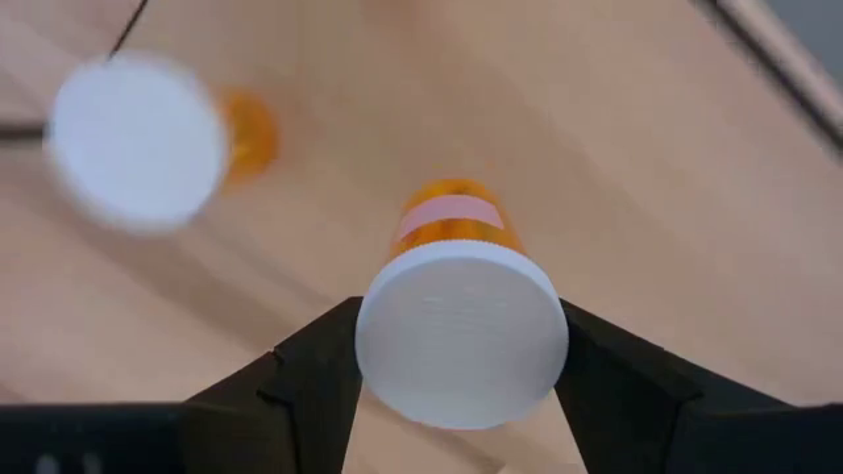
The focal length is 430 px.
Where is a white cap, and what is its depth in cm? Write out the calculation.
Pixel: (461, 342)
Edge pixels: (356, 334), (567, 334)
Size in pixels = 567 - 356 = 211 px
Real size ≈ 4.4 cm
Depth = focal length · real size / size in pixels = 430 · 4.4 / 211 = 9.0 cm
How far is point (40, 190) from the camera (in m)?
0.227
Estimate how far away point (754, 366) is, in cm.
21.8
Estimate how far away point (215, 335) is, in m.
0.253
